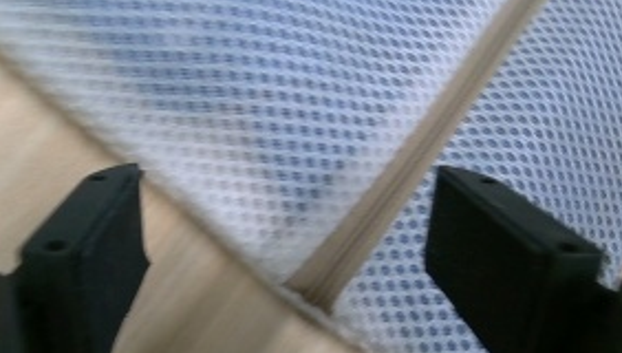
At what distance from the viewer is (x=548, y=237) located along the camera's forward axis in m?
0.08

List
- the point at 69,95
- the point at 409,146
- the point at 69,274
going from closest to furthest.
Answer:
the point at 69,274
the point at 69,95
the point at 409,146

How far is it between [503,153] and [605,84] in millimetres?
50

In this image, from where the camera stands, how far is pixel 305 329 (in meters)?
0.13

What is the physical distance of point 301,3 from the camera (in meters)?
0.15

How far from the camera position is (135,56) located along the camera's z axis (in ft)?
0.41

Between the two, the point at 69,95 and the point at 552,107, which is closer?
the point at 69,95

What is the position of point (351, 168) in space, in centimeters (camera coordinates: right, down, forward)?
(1.1, -0.2, 14.2)

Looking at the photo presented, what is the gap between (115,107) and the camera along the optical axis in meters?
0.12

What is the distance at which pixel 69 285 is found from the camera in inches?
2.50

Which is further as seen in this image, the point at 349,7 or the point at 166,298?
the point at 349,7

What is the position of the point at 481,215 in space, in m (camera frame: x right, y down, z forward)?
(0.030, 0.007, 0.088)

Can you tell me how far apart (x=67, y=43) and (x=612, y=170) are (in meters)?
0.17

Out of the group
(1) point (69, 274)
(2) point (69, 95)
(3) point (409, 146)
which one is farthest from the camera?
(3) point (409, 146)

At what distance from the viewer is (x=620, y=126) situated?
0.566 feet

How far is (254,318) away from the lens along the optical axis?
0.13m

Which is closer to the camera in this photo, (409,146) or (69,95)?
(69,95)

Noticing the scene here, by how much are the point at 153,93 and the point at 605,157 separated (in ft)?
0.47

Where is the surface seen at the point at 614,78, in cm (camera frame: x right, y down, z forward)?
(10.3, -3.3, 17.8)

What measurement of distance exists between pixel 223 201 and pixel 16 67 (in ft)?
0.21

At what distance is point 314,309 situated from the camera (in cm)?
13.0

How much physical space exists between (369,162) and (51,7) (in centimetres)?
9.7

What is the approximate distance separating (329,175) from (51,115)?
7.8 centimetres
